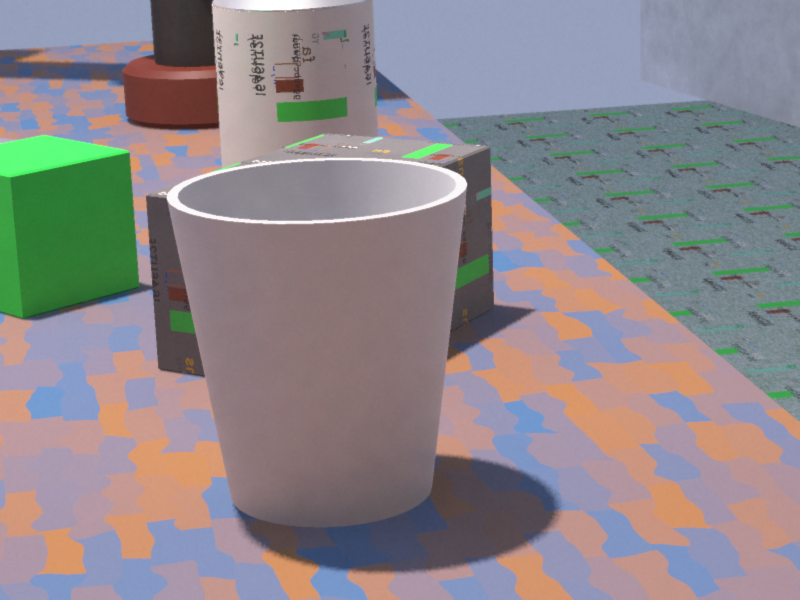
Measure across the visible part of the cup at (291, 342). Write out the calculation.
Actual size ≈ 7.3 cm
Edge pixels: (198, 342), (448, 342)
Apparent size = 448 - 198 = 250 px
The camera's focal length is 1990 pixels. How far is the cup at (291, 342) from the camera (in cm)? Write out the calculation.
Distance from the camera = focal length × actual size / apparent size = 1990 × 7.3 / 250 = 58.1 cm
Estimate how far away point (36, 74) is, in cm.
141.3
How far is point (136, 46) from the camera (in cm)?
153.0
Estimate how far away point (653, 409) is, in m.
0.666
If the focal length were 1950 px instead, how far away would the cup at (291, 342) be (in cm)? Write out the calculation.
Distance from the camera = focal length × actual size / apparent size = 1950 × 7.3 / 250 = 56.9 cm
